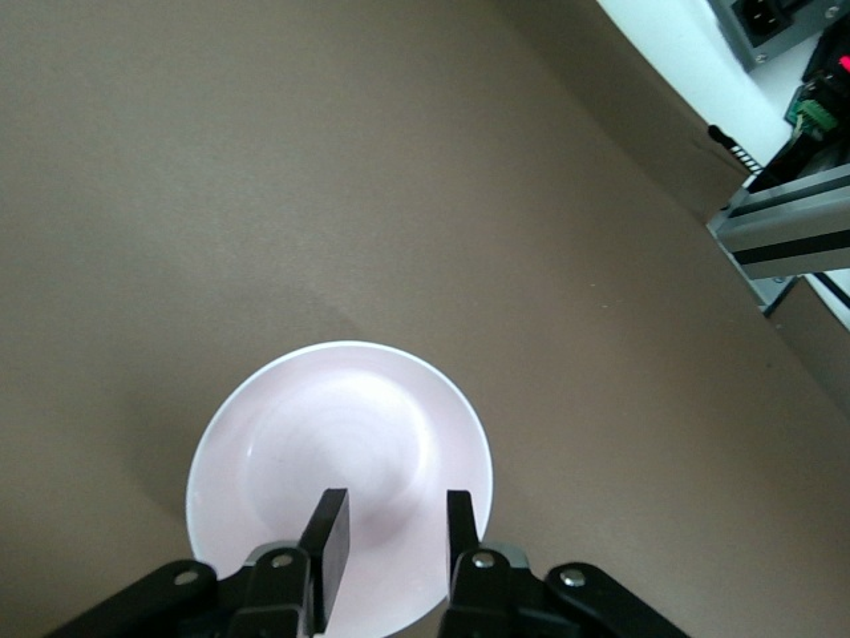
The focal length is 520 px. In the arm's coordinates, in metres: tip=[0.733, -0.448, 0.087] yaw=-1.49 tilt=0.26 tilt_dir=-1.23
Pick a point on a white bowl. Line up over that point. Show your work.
White bowl: at (361, 418)
Going straight down, the gripper lands at: (372, 469)
Gap right in the image: about -0.003 m
Gap up in the image: about 0.021 m
Image right, in the arm's axes = (cos(yaw), sin(yaw)) = (cos(-1.49), sin(-1.49)) = (0.081, -0.997)
Image up, in the arm's axes = (-sin(yaw), cos(yaw)) = (0.997, 0.081)
Move = gap right * image right + gap up * image up = -0.003 * (0.081, -0.997) + 0.021 * (0.997, 0.081) = (0.021, 0.005) m
Goal = tip + move = (0.733, -0.448) + (0.021, 0.005) = (0.754, -0.443) m
Distance to move = sqrt(0.021^2 + 0.005^2) = 0.022 m
Lined up before the move (within 0.02 m)? 0.022 >= 0.02, so no
